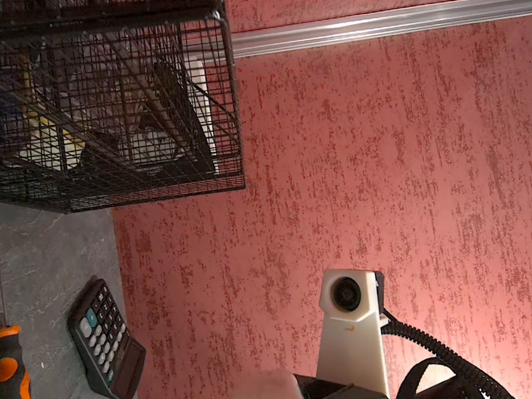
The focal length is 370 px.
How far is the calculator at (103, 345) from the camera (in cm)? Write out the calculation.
Physical size ≈ 15.5 cm
Edge pixels: (76, 299), (133, 395)
Size in pixels = √((133 − 76)² + (395 − 299)²) = 112 px
Depth = focal length × physical size ÷ size in pixels = 370 × 15.5 ÷ 112 = 51.2 cm
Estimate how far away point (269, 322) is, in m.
0.76
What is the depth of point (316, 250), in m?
0.77
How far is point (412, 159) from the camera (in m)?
0.78
